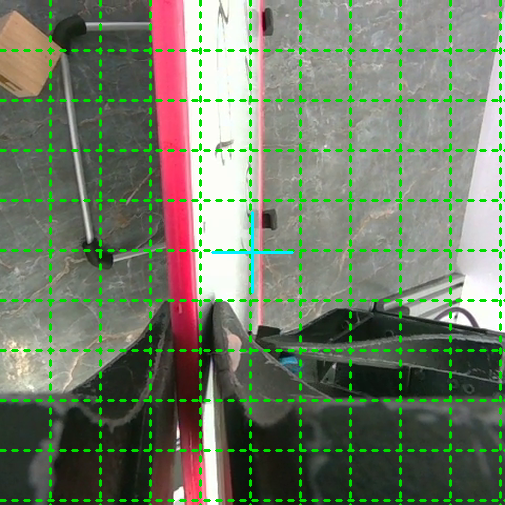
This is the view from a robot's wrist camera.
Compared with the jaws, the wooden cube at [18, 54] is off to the left.
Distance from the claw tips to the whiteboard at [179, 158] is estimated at 0.06 m.
